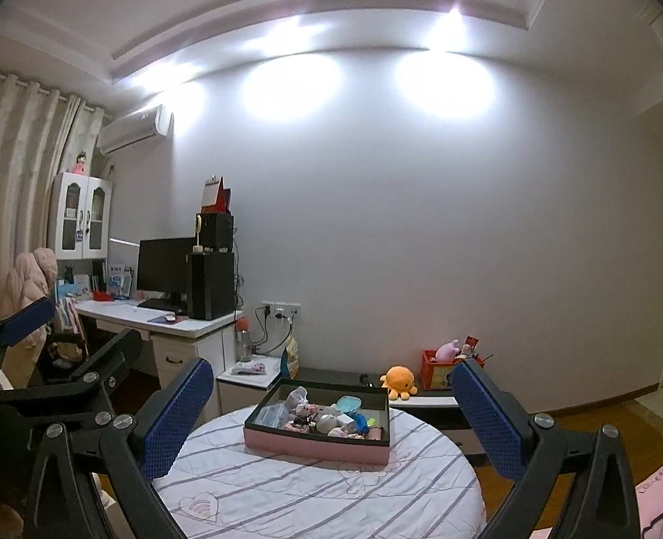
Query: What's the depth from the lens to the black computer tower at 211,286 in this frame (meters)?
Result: 1.42
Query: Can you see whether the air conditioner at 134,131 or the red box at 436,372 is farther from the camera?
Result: air conditioner
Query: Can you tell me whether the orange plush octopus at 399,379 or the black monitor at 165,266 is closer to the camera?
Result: orange plush octopus
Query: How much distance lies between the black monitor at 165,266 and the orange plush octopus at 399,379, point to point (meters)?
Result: 1.54
